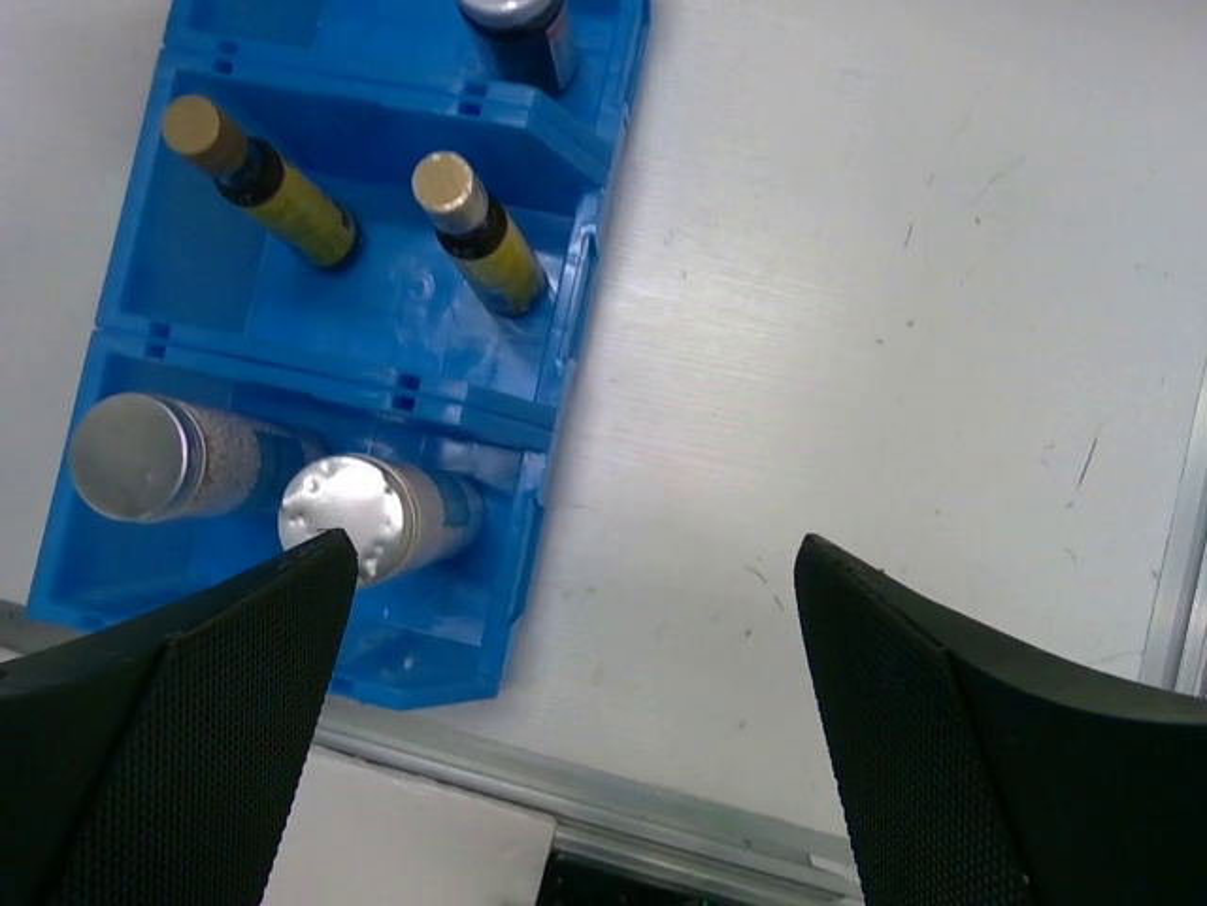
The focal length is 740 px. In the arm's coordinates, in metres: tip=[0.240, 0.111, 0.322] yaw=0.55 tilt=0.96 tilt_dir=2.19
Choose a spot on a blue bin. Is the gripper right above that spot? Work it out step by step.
Blue bin: at (329, 61)
Going straight down, the gripper lands at: (640, 528)
Error right in the picture ≈ -0.155 m
Error up in the picture ≈ 0.237 m
Picture right, in the arm's axes = (cos(yaw), sin(yaw)) = (cos(0.55), sin(0.55)) = (0.853, 0.523)
Picture up, in the arm's axes = (-sin(yaw), cos(yaw)) = (-0.523, 0.853)
Move = error right × picture right + error up × picture up = -0.155 × (0.853, 0.523) + 0.237 × (-0.523, 0.853) = (-0.256, 0.121) m
Target = tip + move = (0.240, 0.111) + (-0.256, 0.121) = (-0.016, 0.232) m
Length of the move = √((-0.256)² + 0.121²) = 0.283 m
Lined up (within 0.02 m)? 0.283 ≥ 0.02, so no
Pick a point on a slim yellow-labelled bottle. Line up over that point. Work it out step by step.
Slim yellow-labelled bottle: at (249, 170)
Going straight down, the gripper lands at: (640, 528)
Error right in the picture ≈ -0.190 m
Error up in the picture ≈ 0.176 m
Picture right, in the arm's axes = (cos(yaw), sin(yaw)) = (cos(0.55), sin(0.55)) = (0.853, 0.523)
Picture up, in the arm's axes = (-sin(yaw), cos(yaw)) = (-0.523, 0.853)
Move = error right × picture right + error up × picture up = -0.190 × (0.853, 0.523) + 0.176 × (-0.523, 0.853) = (-0.254, 0.051) m
Target = tip + move = (0.240, 0.111) + (-0.254, 0.051) = (-0.014, 0.162) m
Length of the move = √((-0.254)² + 0.051²) = 0.259 m
Lined up before the move (within 0.02 m)? 0.259 ≥ 0.02, so no
